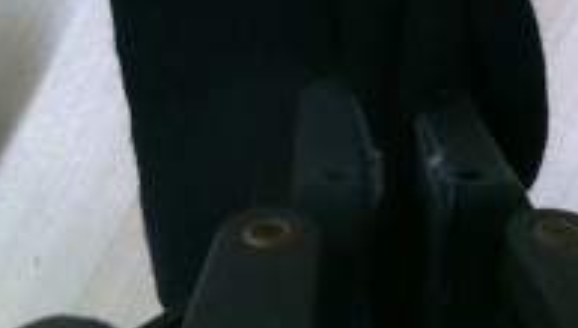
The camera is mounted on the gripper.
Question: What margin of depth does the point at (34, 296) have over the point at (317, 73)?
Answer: approximately 0.075 metres

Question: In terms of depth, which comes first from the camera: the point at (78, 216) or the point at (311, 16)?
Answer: the point at (311, 16)

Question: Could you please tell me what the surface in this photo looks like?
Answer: It is a pale, light-coloured surface with a faint wood-like grain.

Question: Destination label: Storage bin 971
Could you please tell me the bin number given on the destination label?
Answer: Bin 971

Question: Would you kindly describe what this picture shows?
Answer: A dark gripper's two jaws are held over a piece of black fabric lying on a pale surface.

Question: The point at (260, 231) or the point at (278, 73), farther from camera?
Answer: the point at (278, 73)

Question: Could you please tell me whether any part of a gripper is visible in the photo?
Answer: Yes, its jaws are visible.

